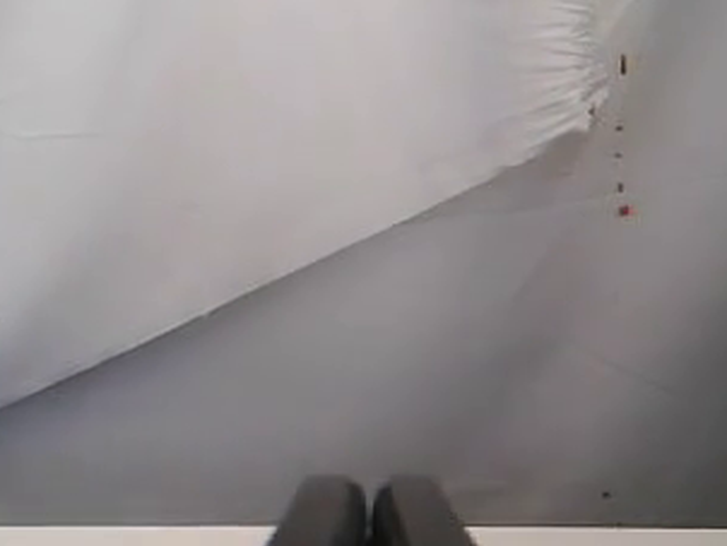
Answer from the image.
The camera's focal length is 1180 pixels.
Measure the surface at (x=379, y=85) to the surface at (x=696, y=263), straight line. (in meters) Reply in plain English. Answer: About 0.283m.
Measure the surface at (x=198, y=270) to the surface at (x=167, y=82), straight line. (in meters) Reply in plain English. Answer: About 0.152m.
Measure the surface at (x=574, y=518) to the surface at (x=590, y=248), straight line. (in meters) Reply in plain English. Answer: About 0.238m.
